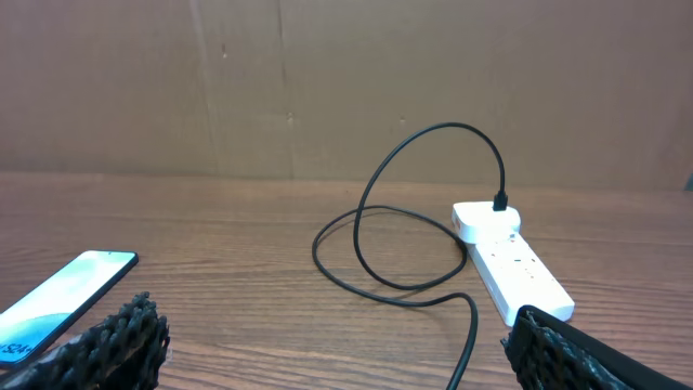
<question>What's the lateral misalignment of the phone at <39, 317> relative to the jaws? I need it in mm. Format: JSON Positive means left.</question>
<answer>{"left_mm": 295}</answer>
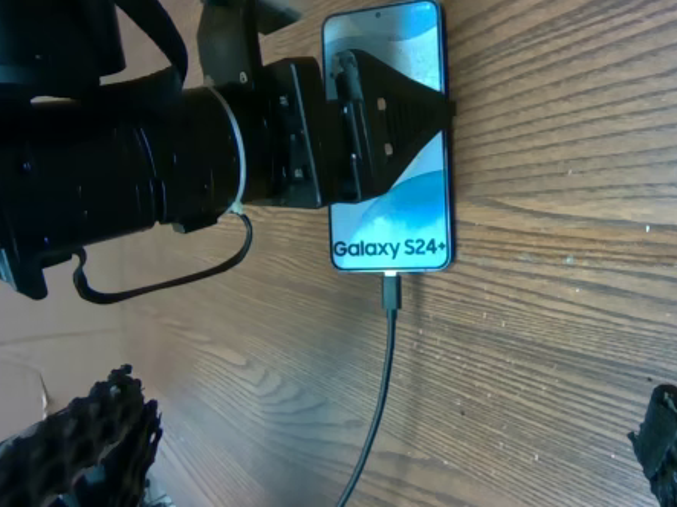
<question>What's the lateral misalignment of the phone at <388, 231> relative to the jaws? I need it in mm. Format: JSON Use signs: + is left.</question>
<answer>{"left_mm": 12}</answer>
